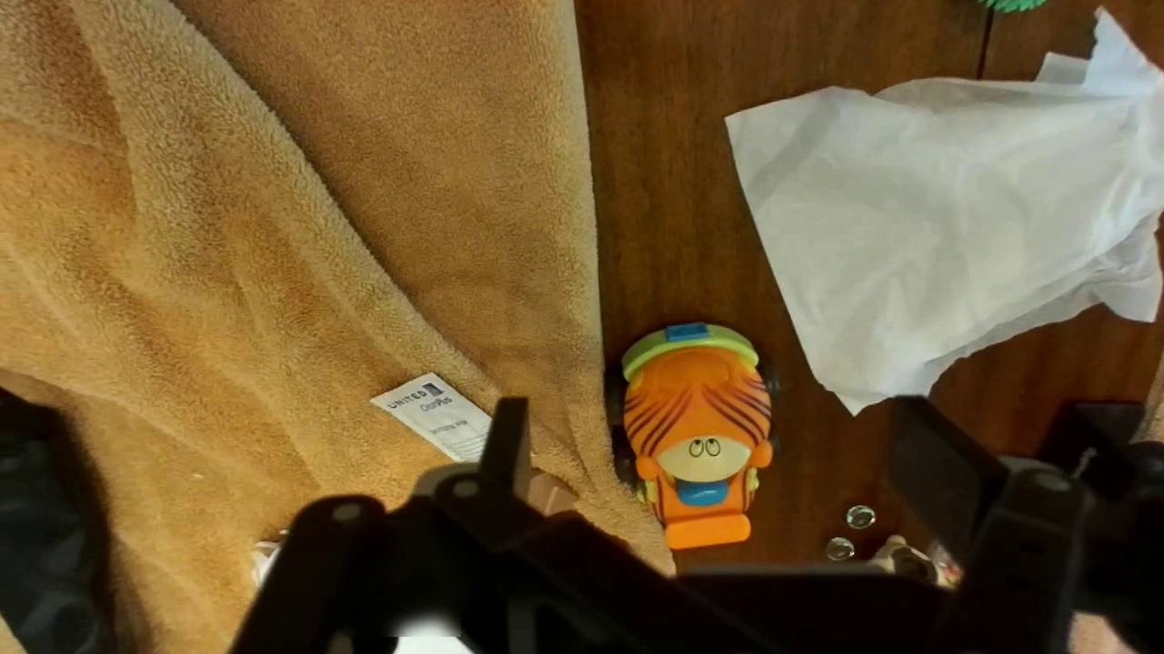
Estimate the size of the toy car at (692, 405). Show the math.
True size ≈ 12.3 cm
Edge pixels: (682, 324), (710, 544)
Size in the image = sqrt((710 - 682)^2 + (544 - 324)^2) = 222 px
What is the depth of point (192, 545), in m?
0.410
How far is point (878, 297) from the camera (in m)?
0.362
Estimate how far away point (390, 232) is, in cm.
33.4
